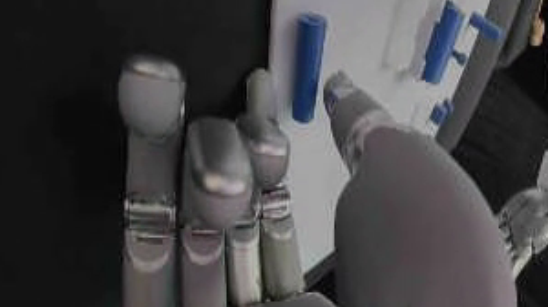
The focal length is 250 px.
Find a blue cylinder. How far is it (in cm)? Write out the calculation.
Location: (444, 37)
Endpoints: (429, 82), (454, 5)
Apparent span = √((454 − 429)² + (82 − 5)²) = 81 px
True span ≈ 6.0 cm
Depth = focal length × true span / apparent span = 250 × 6.0 / 81 = 18.5 cm
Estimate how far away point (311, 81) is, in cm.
12.7
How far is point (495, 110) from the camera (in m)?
1.77
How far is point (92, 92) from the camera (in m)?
0.08
